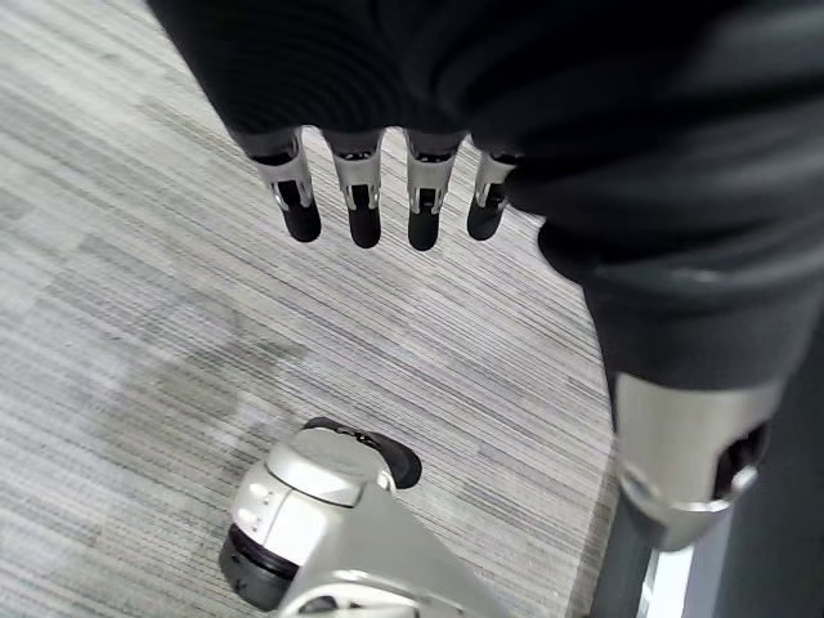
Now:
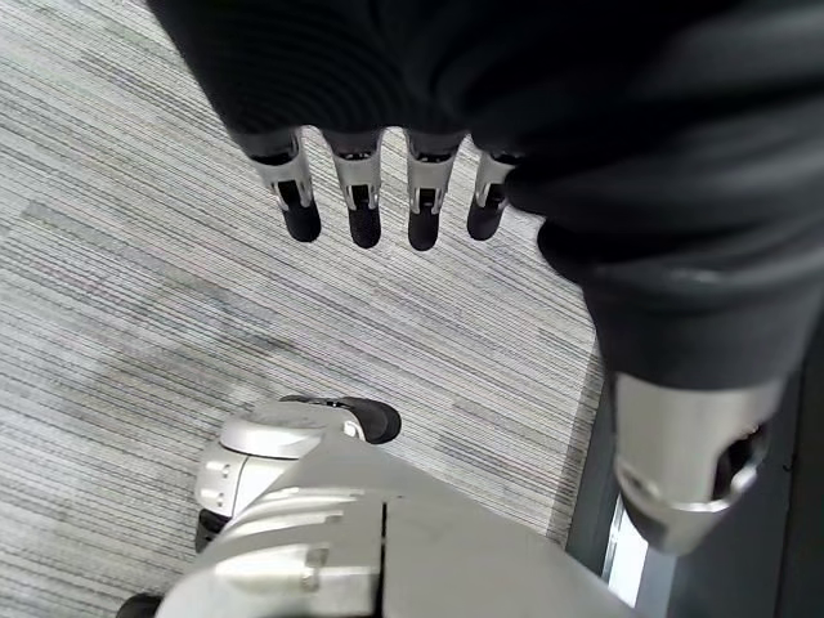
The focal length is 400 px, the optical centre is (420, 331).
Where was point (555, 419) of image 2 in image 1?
[583, 473]
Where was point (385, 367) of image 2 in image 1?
[412, 409]
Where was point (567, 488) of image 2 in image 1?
[593, 548]
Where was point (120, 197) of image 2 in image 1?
[174, 234]
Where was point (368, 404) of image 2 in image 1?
[394, 446]
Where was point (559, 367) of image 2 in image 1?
[589, 419]
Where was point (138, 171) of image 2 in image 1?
[193, 211]
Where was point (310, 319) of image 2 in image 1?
[343, 358]
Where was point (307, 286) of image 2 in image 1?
[341, 325]
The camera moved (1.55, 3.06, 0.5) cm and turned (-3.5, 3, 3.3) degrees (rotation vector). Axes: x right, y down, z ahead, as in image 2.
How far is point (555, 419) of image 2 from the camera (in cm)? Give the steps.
Same point in image 1: (583, 473)
Lens distortion: small
Without the rotation = (583, 473) rotated by (3.5, -3, -3.3) degrees = (563, 435)
Shift in y = 435 - 419 = 16 px
Pixels from centre = 435 - 331 = 104 px
Depth = (focal length * move down - pixels from centre * move ahead) / shift = (400 * 3.06 - 104 * 0.5) / 16 = (1224 - 52) / 16 = 1172 / 16 = 73.2 cm
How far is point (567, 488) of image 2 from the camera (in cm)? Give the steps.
Same point in image 1: (593, 548)
Lens distortion: small
Without the rotation = (593, 548) rotated by (3.5, -3, -3.3) degrees = (575, 504)
Shift in y = 504 - 488 = 16 px
Pixels from centre = 504 - 331 = 173 px
Depth = (focal length * move down - pixels from centre * move ahead) / shift = (400 * 3.06 - 173 * 0.5) / 16 = (1224 - 86.5) / 16 = 1137.5 / 16 = 71.1 cm
